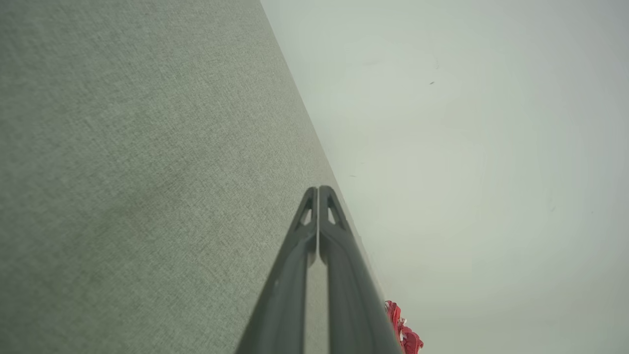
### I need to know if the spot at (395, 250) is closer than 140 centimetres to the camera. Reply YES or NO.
YES

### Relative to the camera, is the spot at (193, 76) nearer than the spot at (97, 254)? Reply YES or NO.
NO

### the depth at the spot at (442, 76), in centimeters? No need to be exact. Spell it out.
fifty-three centimetres

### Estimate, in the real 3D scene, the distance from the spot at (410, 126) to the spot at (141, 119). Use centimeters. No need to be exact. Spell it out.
fifty-seven centimetres

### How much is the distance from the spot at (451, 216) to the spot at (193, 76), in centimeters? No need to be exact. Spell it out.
seventy-four centimetres

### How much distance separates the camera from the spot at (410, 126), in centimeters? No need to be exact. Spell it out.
fifty-nine centimetres

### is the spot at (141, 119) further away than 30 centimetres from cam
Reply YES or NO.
NO

